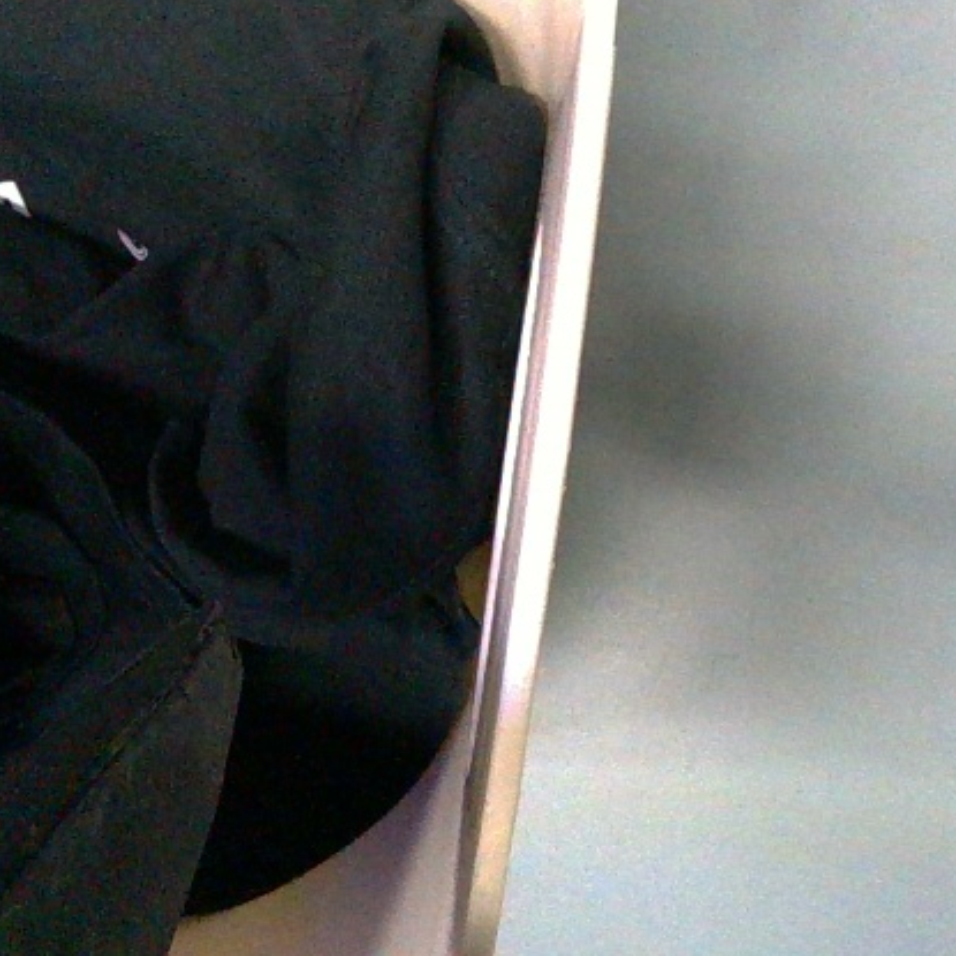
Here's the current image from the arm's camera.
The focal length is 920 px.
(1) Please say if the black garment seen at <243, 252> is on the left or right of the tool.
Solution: Left.
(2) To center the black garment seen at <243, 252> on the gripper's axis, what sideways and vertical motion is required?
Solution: Left: 3.5 inches; down: 0.9 inches.
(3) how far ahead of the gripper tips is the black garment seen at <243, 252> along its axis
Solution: 7.1 inches.
